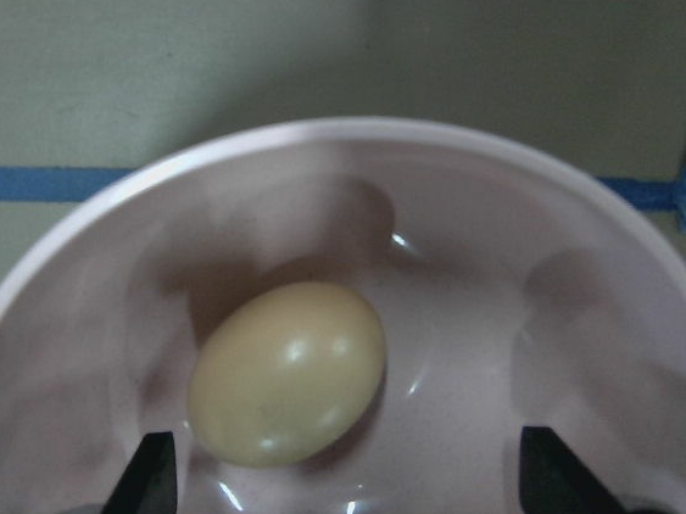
> Side of the egg at 286,374 with respect to the end effector: left or right?
A. left B. right
A
> Looking through the gripper camera, what's the vertical distance between the gripper's aim line and the egg at 286,374?
A. down by 28 mm B. up by 28 mm
B
> At what distance from the camera does the egg at 286,374 appear?
A. 205 mm B. 136 mm
B
